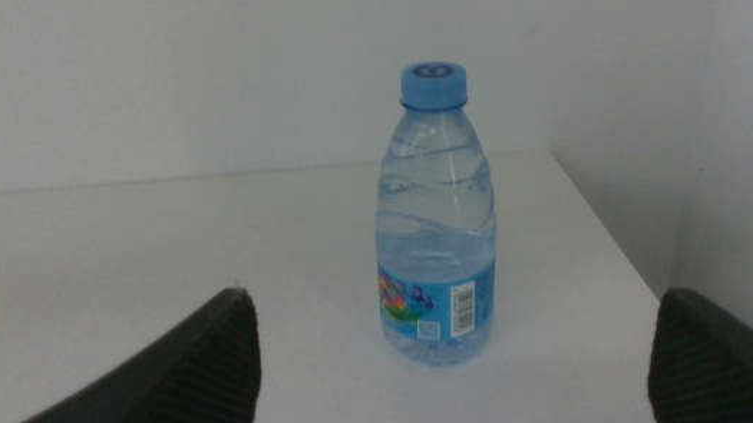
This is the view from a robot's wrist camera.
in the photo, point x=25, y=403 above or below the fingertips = below
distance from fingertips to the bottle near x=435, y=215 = 197 mm
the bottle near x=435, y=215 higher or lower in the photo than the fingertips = higher
